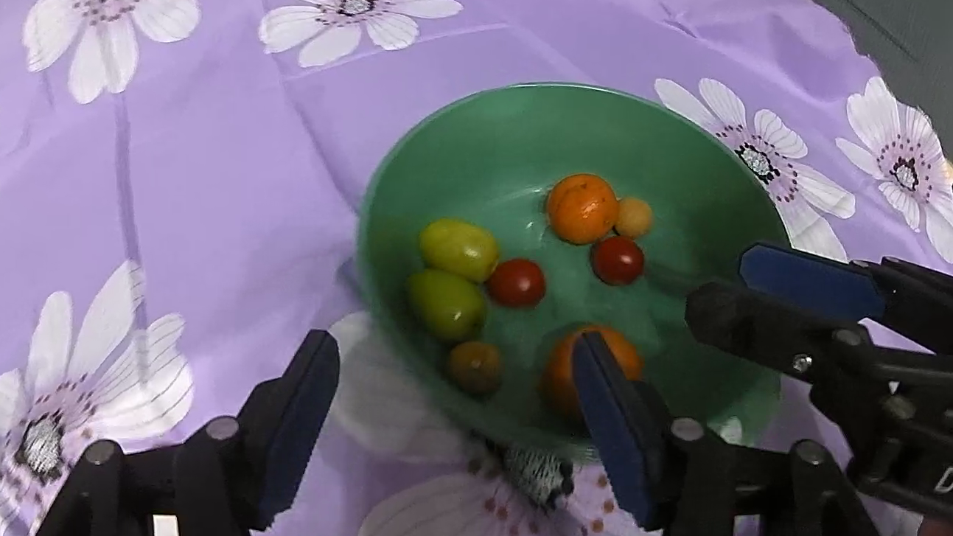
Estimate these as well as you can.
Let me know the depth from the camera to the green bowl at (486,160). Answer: That's 267 mm.
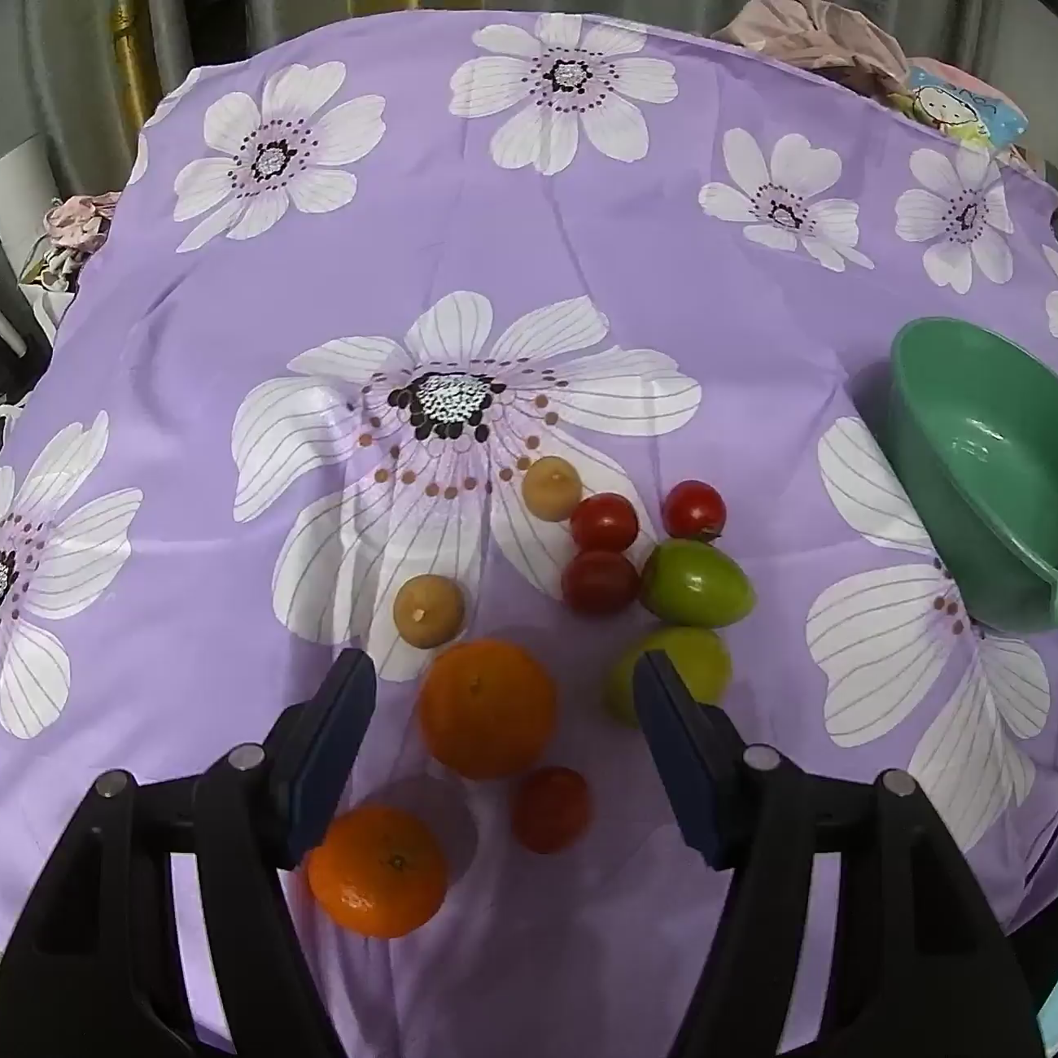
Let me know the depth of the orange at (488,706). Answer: That's 138 mm.
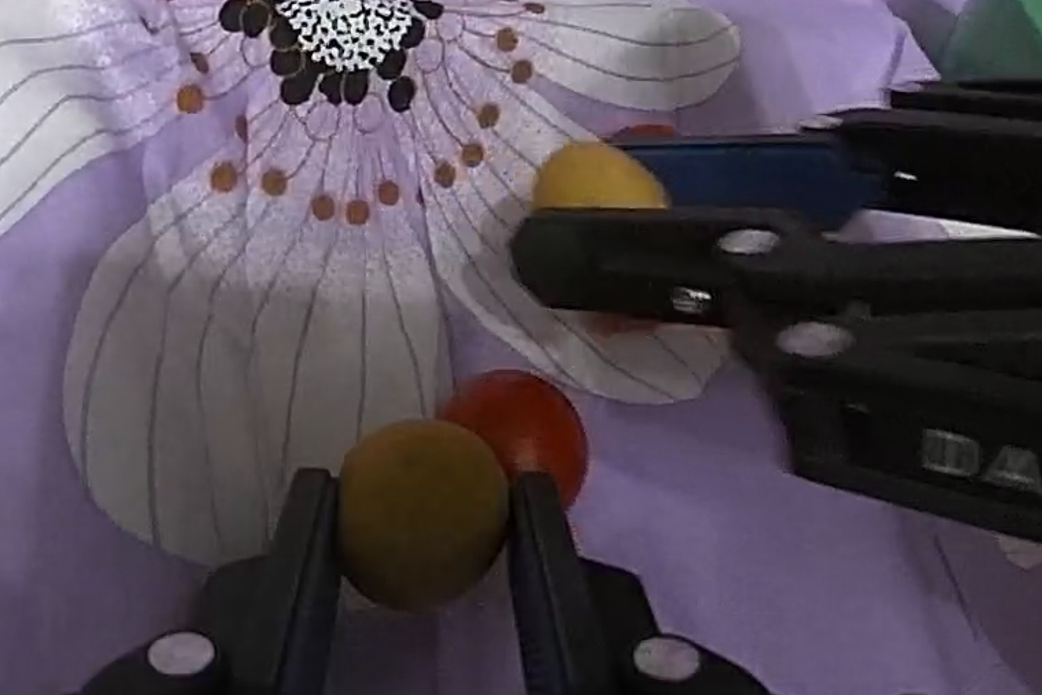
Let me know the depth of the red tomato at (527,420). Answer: That's 144 mm.
